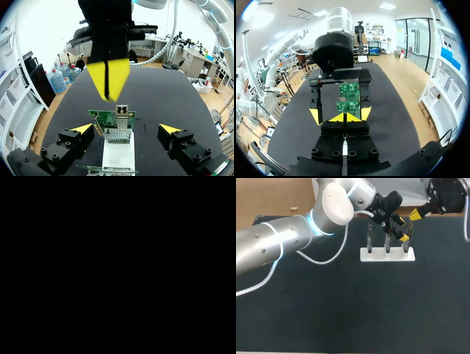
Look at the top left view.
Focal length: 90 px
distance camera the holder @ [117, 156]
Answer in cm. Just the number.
17.1

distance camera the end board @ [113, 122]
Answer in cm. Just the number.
12.4

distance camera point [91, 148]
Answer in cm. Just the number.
19.4

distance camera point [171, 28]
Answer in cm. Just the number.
191.4

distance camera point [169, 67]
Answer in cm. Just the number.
136.6

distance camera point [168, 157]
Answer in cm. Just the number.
15.3

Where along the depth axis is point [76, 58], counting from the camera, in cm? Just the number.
179.5

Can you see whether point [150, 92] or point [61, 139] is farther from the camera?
point [150, 92]

